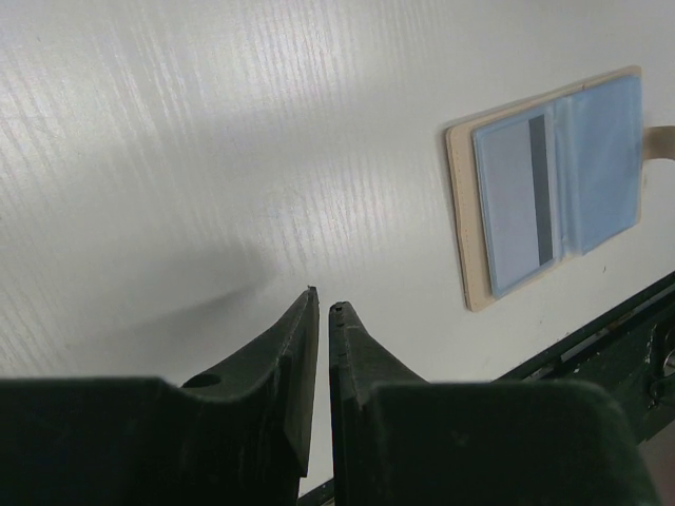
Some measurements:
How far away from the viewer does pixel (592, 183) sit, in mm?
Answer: 250 millimeters.
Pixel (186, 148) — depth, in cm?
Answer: 15.2 centimeters.
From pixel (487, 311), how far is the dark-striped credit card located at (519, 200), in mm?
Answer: 67 millimeters.
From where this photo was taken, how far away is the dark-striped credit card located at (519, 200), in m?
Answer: 0.224 meters.
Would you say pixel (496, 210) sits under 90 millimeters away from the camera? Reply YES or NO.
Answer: NO.
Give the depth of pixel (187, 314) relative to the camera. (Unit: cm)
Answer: 16.6 centimeters.
